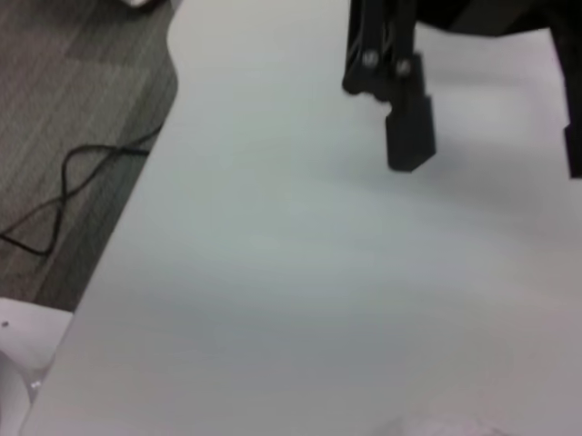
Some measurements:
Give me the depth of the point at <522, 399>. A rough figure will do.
Its depth is about 9 inches.
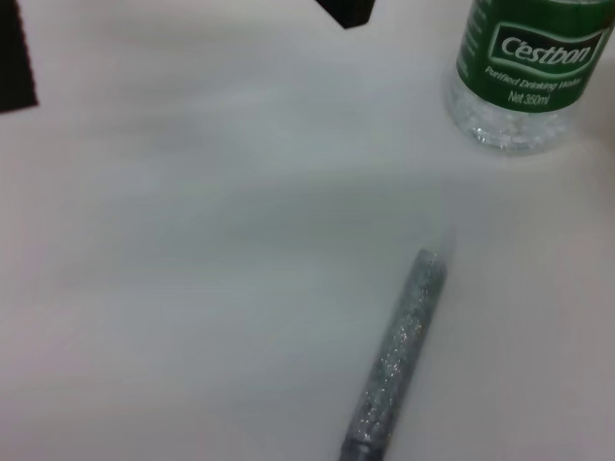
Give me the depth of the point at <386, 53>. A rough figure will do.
Its depth is about 13 inches.
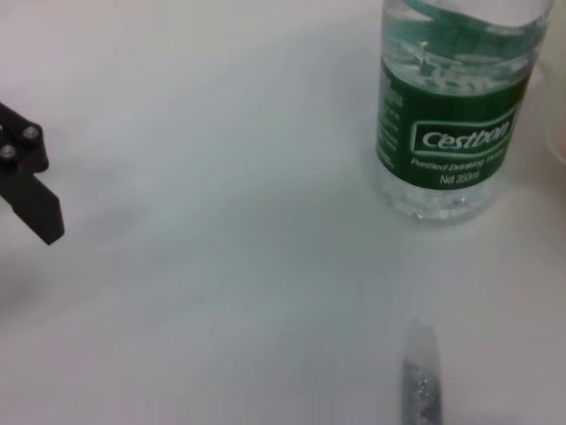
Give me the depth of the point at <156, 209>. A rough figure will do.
Its depth is about 11 inches.
